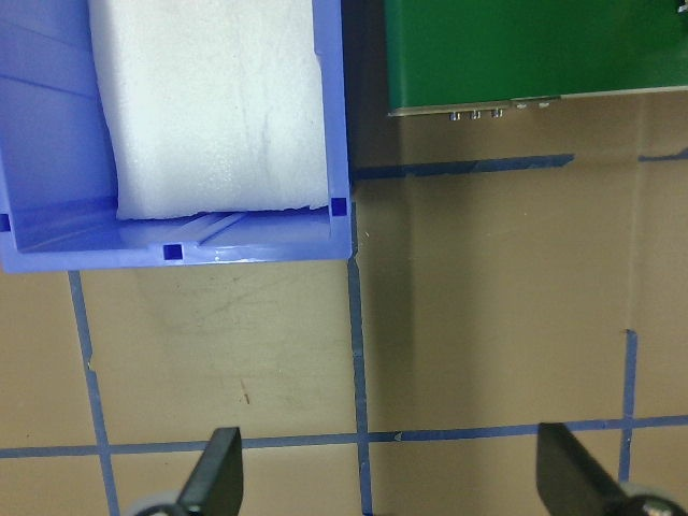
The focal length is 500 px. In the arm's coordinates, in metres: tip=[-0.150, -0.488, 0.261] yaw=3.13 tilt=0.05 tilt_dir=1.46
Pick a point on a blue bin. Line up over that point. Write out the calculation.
Blue bin: at (58, 180)
Spot straight below the gripper: (365, 277)
Gap right in the picture ≈ -0.200 m
Gap up in the picture ≈ 0.088 m
Picture right, in the arm's axes = (cos(yaw), sin(yaw)) = (cos(3.13), sin(3.13)) = (-1.000, 0.012)
Picture up, in the arm's axes = (-sin(yaw), cos(yaw)) = (-0.012, -1.000)
Move = gap right × picture right + gap up × picture up = -0.200 × (-1.000, 0.012) + 0.088 × (-0.012, -1.000) = (0.199, -0.090) m
Goal = tip + move = (-0.150, -0.488) + (0.199, -0.090) = (0.049, -0.578) m
Distance to move = √(0.199² + (-0.090)²) = 0.218 m
Lined up already (within 0.02 m)? 0.218 ≥ 0.02, so no
